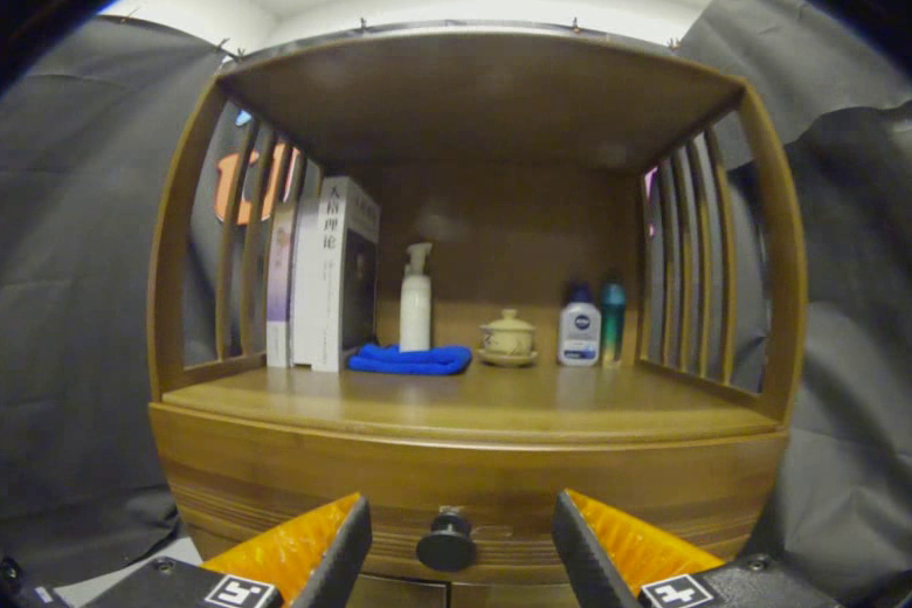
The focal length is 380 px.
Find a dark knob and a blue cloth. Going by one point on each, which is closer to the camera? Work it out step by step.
Dark knob: pixel (443, 548), depth ≈ 21.4 cm
Blue cloth: pixel (377, 359), depth ≈ 49.3 cm
Depths: 21.4 < 49.3
Closer: dark knob
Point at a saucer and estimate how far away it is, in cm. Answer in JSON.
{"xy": [490, 359], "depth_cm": 56.9}
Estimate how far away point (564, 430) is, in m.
0.246
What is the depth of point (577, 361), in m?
0.579
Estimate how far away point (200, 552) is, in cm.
26.2
